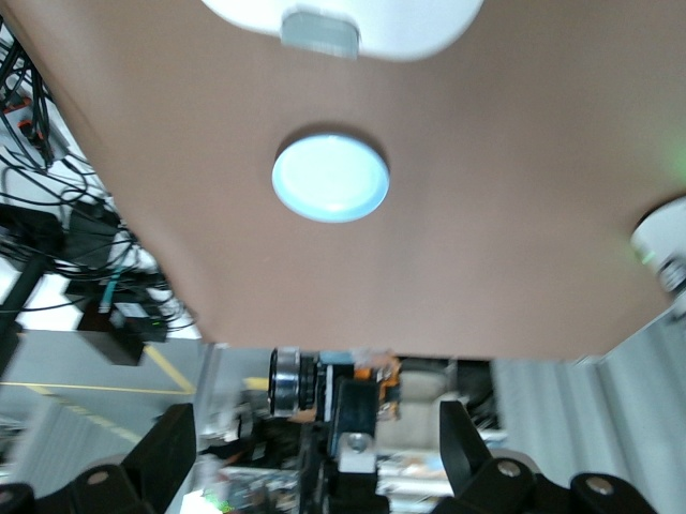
> Pixel [114, 260] closer than pixel [651, 238]? Yes or no?
no
> What's the distance to pixel [620, 135] from the camera position? No need to be exact.
about 58 centimeters
> Where along the depth axis is pixel [230, 109], counting from the camera? No need to be exact.
about 58 centimeters
> does pixel [18, 319] sit further than 130 centimeters away from the lens
Yes or no?
no
> How far is pixel [23, 220] from me, looking through this camera? No need to be exact.
about 81 centimeters
> What is the distance between pixel [23, 220] and pixel [230, 109], measured point to point? No need to be exact.
about 54 centimeters
> Please tell me the depth of pixel [543, 333] as seen from the camera. No need to be exact.
about 111 centimeters
